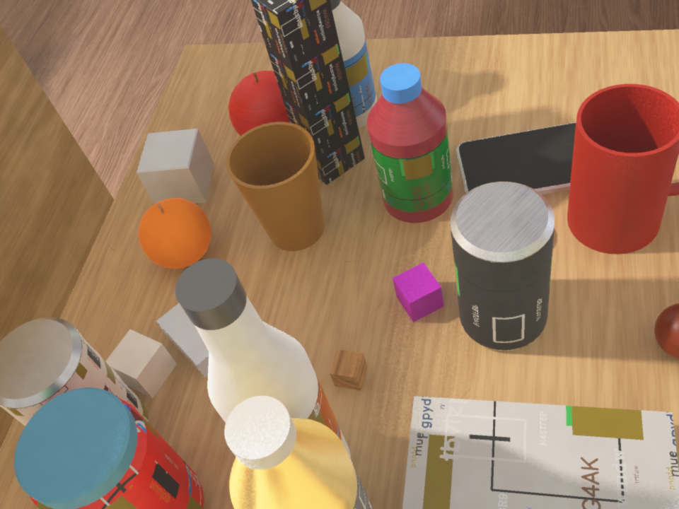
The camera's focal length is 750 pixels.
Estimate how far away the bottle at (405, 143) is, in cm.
59.2
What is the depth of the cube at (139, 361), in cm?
58.5
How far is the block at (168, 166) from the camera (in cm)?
73.0
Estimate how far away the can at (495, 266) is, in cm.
48.4
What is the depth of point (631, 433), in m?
0.486
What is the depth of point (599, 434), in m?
0.490
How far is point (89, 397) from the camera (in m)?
0.444
